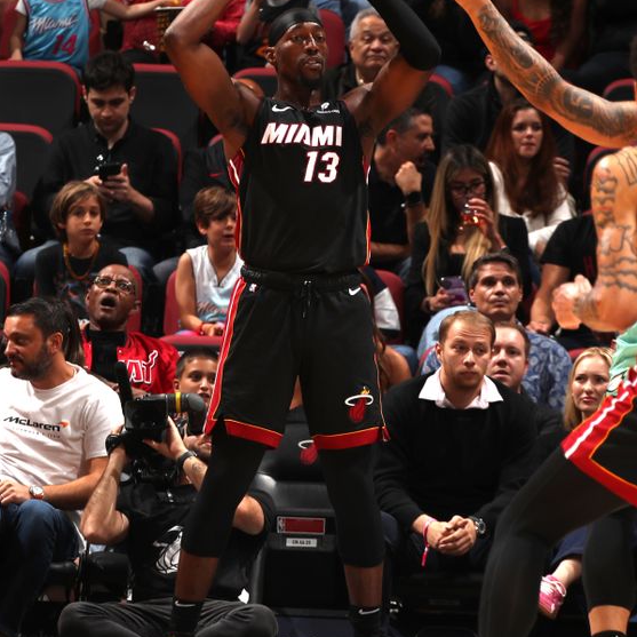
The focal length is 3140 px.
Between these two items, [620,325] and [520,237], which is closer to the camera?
[620,325]

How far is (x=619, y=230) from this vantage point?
25.5 feet

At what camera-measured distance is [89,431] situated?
13.8 meters

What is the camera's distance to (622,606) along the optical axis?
8632mm

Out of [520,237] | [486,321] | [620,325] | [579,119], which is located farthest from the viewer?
[520,237]

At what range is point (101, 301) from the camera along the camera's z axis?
49.7ft

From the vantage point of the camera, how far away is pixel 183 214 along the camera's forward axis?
1767 cm

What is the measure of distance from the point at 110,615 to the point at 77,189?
4.58 metres

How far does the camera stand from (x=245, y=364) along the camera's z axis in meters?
10.1

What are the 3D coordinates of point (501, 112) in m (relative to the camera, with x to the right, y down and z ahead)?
(1.02, -1.15, 17.60)

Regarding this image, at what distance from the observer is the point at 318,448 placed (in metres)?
10.2

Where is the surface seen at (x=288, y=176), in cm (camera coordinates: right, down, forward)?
(-10, -47, 1031)

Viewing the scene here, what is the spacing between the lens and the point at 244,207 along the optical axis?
10447 millimetres

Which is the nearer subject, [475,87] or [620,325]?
[620,325]

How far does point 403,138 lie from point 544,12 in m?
2.38

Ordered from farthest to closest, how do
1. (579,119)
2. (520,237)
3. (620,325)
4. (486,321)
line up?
(520,237)
(486,321)
(579,119)
(620,325)

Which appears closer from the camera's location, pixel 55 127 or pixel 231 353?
pixel 231 353

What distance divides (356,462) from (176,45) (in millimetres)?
1553

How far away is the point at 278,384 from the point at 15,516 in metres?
3.29

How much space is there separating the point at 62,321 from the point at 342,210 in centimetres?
391

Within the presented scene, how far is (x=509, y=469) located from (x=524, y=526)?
5570 millimetres

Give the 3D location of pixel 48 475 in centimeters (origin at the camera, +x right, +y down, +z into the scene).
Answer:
(-118, 69, 1378)

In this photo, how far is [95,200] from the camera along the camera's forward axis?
16170 millimetres
